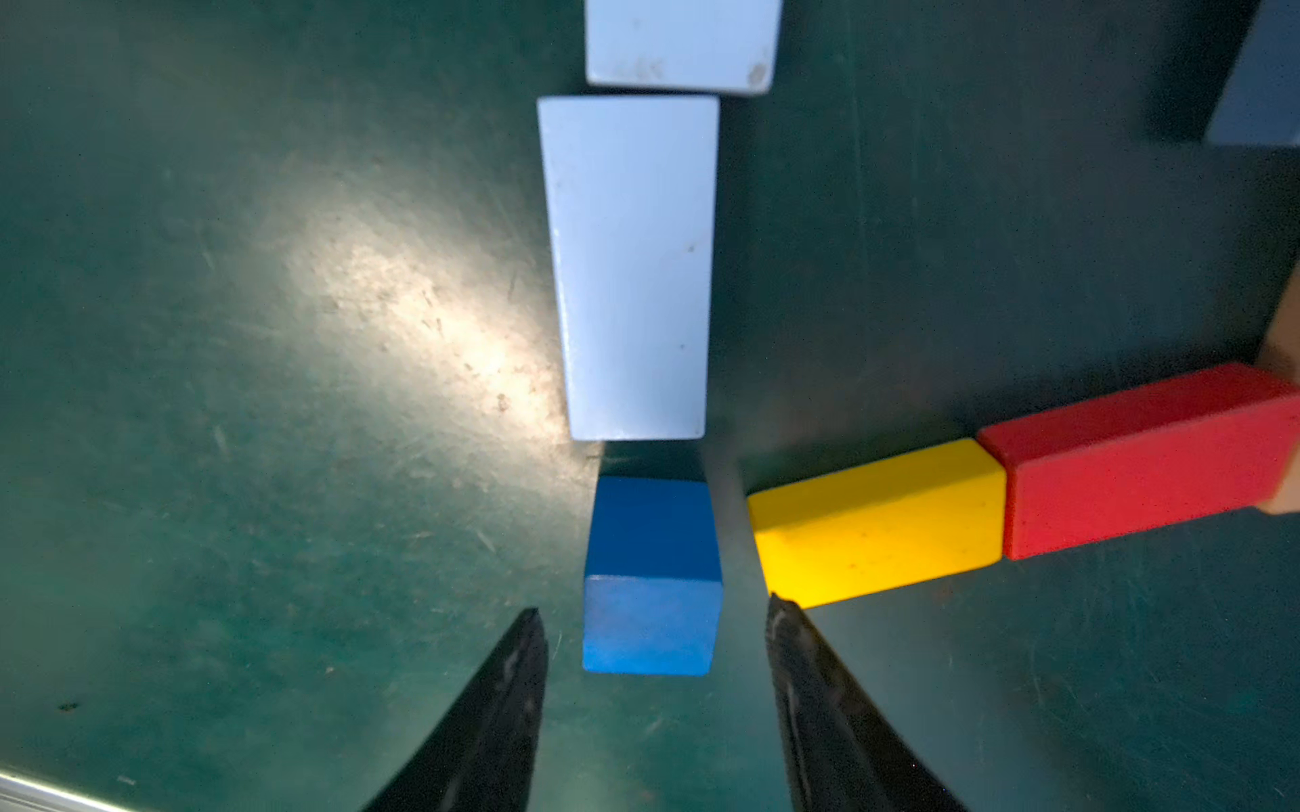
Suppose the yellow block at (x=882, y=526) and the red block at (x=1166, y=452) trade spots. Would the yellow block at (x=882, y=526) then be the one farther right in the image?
yes

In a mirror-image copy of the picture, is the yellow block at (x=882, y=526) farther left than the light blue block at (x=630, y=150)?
yes

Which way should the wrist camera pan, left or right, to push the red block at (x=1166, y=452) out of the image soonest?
left

